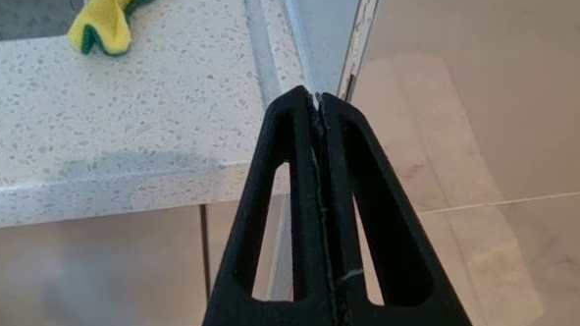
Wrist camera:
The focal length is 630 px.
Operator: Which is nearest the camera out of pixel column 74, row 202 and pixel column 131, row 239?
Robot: Pixel column 74, row 202.
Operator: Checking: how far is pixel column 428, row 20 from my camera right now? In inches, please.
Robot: 7.6 in.
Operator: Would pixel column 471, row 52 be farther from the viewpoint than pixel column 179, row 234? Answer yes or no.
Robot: No.
